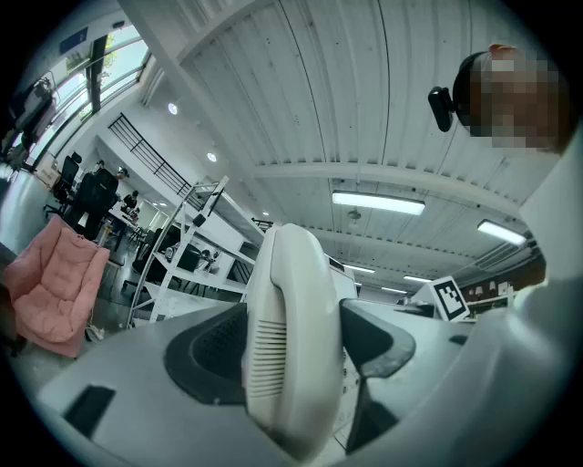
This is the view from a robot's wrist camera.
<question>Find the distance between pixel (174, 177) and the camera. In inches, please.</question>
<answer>200.2 inches</answer>
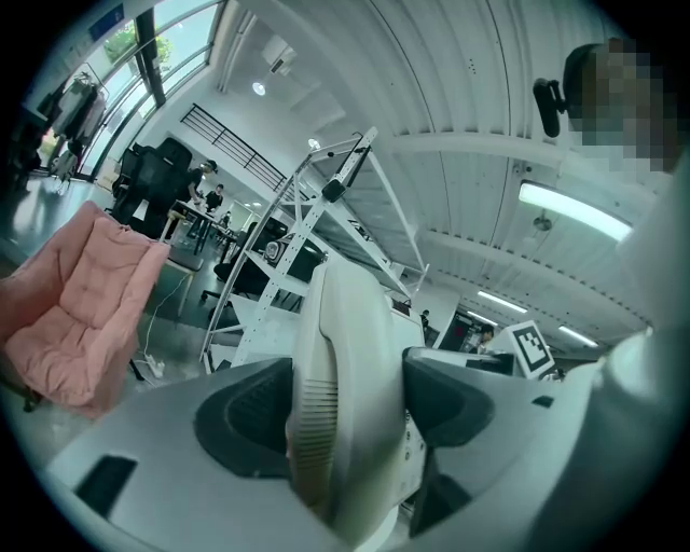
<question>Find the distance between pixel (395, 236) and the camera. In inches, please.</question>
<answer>66.2 inches</answer>
